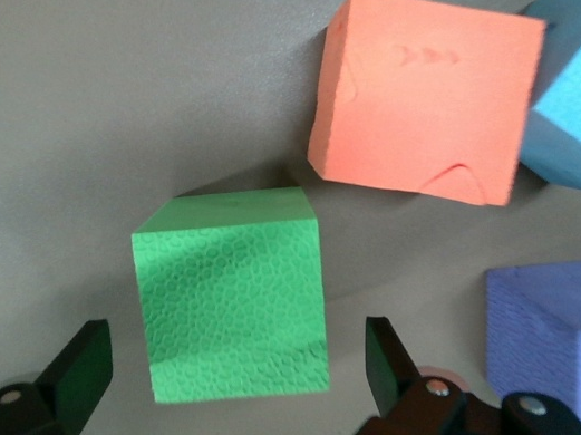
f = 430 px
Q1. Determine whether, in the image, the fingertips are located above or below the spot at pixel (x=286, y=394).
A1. Above.

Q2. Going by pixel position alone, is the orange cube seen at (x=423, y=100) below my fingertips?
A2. No.

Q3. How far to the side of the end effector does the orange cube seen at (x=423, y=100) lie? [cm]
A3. 6.0 cm right.

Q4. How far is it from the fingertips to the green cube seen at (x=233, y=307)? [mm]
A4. 29 mm.

